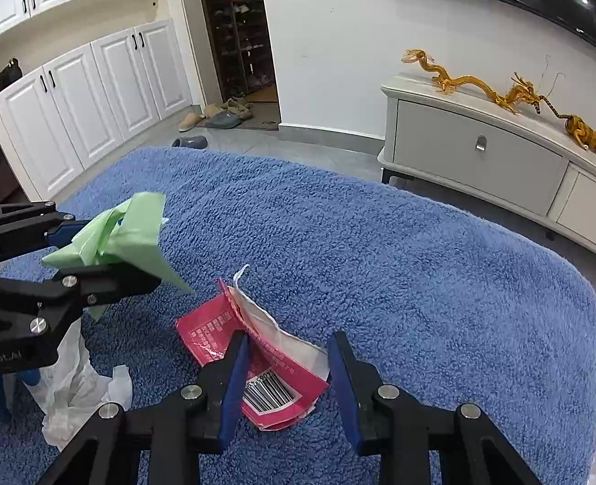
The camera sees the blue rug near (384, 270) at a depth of 152 mm.
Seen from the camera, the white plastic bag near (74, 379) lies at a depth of 100 mm.
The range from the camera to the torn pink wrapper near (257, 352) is 106 mm.
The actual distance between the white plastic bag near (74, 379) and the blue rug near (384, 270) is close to 184 mm.
